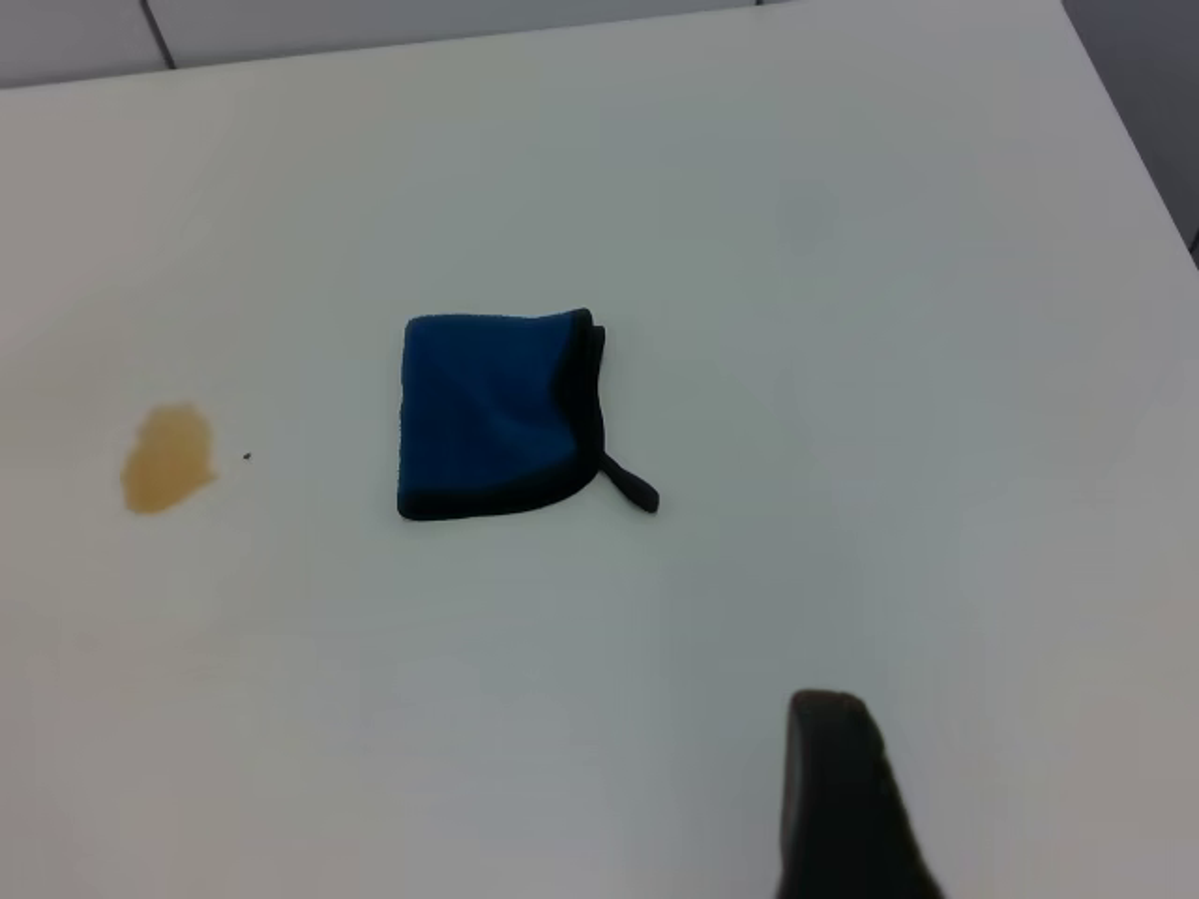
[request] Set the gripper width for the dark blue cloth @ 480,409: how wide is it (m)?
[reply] 0.081 meters
